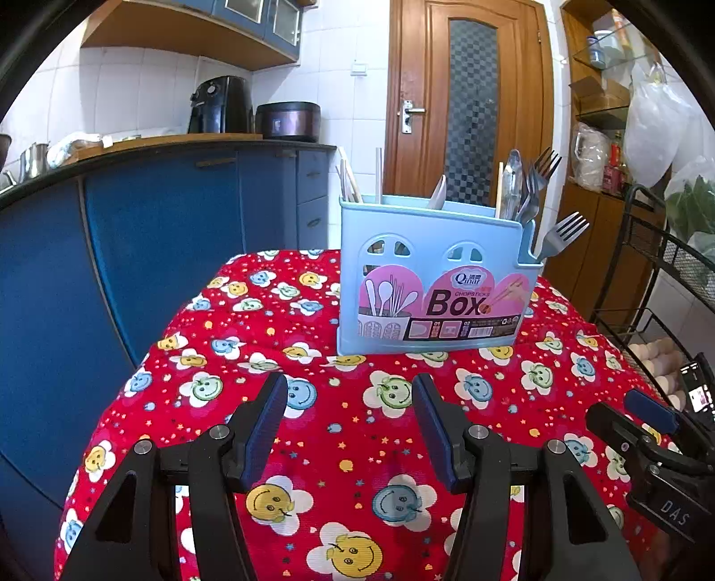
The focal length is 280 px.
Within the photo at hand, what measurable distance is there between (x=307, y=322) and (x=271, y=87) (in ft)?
5.145

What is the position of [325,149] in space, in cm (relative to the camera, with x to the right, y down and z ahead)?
(-13.3, -77.0, 120.3)

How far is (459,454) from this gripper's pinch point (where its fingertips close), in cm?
7.1

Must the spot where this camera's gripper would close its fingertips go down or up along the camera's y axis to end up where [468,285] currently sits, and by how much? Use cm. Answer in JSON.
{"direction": "up", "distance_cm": 5.1}

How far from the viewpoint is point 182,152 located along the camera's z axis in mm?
442

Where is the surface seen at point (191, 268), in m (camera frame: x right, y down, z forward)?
(-0.386, -0.090, 0.578)

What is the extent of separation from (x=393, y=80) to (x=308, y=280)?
126.3 cm

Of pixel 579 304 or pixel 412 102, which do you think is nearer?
pixel 579 304

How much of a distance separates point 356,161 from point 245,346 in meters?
1.310

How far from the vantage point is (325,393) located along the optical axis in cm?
19.6

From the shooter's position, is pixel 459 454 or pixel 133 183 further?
pixel 133 183

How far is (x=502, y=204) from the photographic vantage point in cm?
23.6

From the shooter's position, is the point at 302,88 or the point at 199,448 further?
the point at 302,88

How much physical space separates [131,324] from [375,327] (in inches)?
19.62

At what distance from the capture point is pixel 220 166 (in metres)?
0.583

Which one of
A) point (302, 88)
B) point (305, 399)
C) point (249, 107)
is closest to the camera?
point (305, 399)

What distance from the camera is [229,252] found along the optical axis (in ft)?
2.337

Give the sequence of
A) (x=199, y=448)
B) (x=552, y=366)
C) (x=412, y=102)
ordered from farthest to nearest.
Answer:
(x=412, y=102), (x=552, y=366), (x=199, y=448)

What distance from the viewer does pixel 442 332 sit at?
23.3 centimetres

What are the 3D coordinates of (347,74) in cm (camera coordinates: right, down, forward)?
(-2.2, -118.9, 105.0)

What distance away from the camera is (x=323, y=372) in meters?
0.214

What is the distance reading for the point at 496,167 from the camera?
1.113 meters

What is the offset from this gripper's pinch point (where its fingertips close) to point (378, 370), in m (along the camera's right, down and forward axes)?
(0.021, 0.016, 0.085)

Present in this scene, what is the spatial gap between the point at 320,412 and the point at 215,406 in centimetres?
8.0

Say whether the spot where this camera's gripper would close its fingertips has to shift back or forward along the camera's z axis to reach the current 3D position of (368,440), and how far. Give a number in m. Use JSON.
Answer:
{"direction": "forward", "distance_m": 0.041}

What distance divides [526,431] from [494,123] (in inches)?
55.67

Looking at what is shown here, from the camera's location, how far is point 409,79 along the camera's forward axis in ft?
3.232
